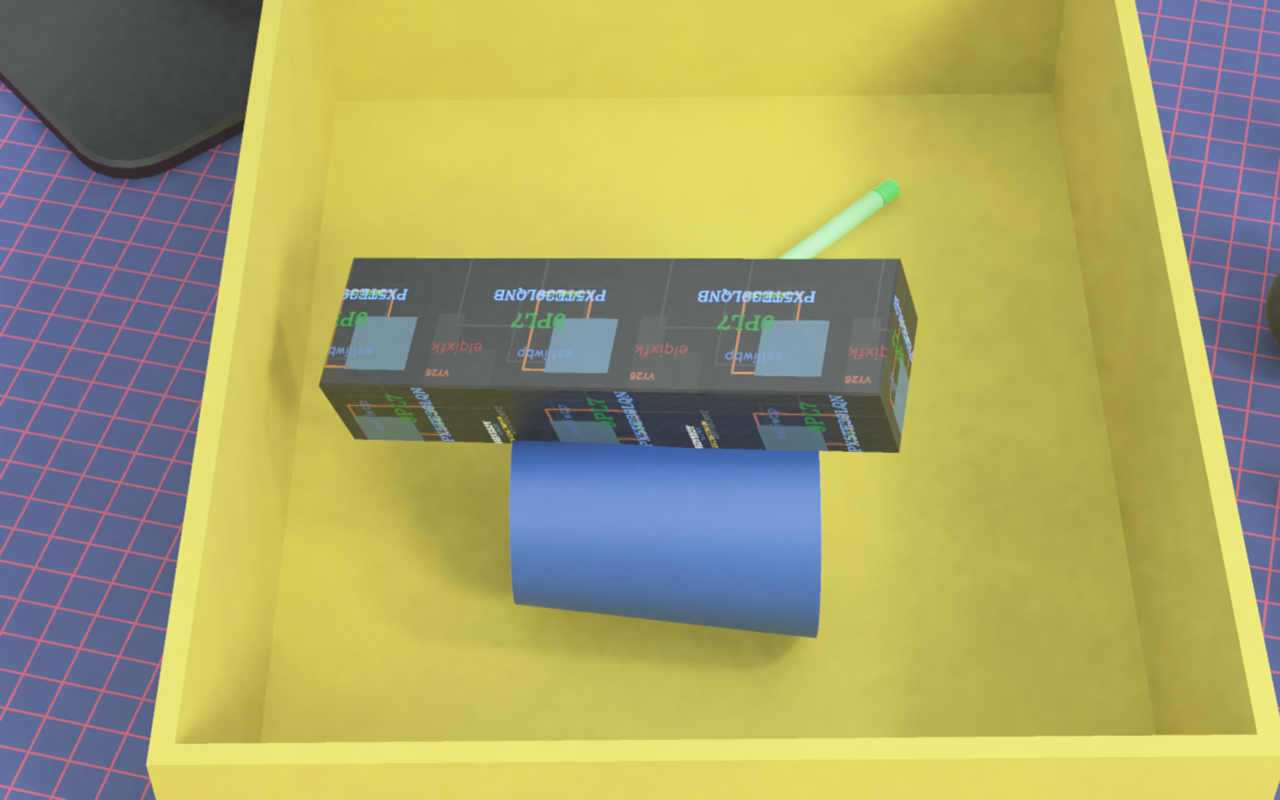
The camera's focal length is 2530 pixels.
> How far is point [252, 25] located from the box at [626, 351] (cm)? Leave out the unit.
33.2
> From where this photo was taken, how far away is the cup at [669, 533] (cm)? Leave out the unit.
78.8
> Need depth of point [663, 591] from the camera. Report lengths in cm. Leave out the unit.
79.6
